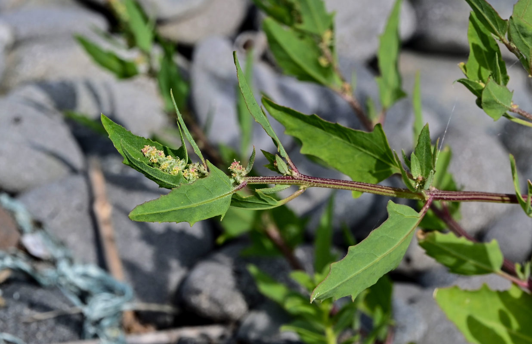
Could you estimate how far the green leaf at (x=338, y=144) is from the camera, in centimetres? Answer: It's roughly 28.8 centimetres from the lens.
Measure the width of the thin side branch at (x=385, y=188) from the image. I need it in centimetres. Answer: 0.3 centimetres, roughly.
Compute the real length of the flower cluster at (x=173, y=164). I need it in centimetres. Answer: Around 2.2 centimetres, longest side.
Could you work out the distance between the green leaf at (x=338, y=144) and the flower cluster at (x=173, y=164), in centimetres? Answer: ~7.6 centimetres
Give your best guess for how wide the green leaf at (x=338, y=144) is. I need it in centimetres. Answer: Maybe 1.6 centimetres.
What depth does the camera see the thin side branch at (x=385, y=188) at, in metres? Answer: That's 0.257 metres.
